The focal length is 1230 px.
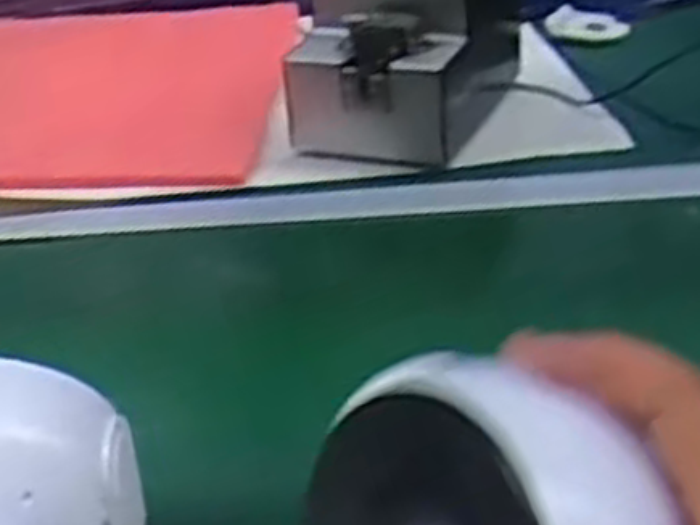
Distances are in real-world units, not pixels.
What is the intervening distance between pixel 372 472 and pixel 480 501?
0.04 m

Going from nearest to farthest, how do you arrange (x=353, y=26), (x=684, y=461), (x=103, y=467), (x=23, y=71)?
1. (x=684, y=461)
2. (x=103, y=467)
3. (x=353, y=26)
4. (x=23, y=71)

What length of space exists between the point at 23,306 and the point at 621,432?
124.5cm

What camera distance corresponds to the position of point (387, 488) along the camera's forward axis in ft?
1.07

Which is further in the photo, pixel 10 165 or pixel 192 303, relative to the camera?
pixel 192 303

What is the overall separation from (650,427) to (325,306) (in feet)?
3.20

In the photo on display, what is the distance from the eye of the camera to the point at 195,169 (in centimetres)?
98.3

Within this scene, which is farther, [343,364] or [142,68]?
[343,364]

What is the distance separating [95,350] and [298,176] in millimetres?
597

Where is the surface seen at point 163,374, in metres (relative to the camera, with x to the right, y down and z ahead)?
(-0.220, 0.132, 1.436)

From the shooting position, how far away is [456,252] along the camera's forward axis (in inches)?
46.95

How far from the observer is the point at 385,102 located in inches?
36.26

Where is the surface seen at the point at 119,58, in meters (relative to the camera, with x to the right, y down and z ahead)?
(-0.214, -0.190, 1.141)

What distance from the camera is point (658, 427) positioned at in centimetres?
31.5

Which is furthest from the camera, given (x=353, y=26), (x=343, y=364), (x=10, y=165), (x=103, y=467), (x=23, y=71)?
(x=343, y=364)

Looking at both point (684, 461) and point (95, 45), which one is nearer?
point (684, 461)

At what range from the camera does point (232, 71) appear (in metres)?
1.08

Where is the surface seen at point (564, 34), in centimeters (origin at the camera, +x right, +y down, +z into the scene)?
(19.6, -21.1, 119.5)

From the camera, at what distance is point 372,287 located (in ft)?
4.12

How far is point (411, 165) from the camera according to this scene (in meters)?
0.92

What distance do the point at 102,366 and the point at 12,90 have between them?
44.6 cm

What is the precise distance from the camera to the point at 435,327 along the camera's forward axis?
3.987 feet

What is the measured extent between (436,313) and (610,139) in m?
0.31
